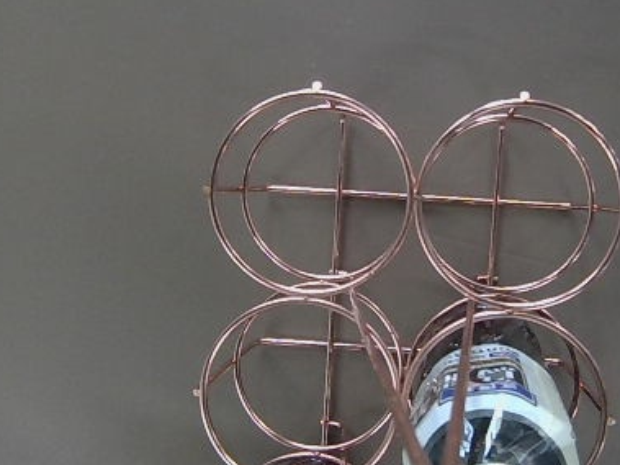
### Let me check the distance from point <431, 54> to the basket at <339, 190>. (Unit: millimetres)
90 mm

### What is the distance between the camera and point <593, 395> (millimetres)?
409 mm

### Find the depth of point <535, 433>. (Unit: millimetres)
272 mm

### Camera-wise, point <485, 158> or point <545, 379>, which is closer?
Point <545, 379>

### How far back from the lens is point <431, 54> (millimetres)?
414 mm

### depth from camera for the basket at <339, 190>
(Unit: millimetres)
424 mm

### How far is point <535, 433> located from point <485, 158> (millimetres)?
182 mm

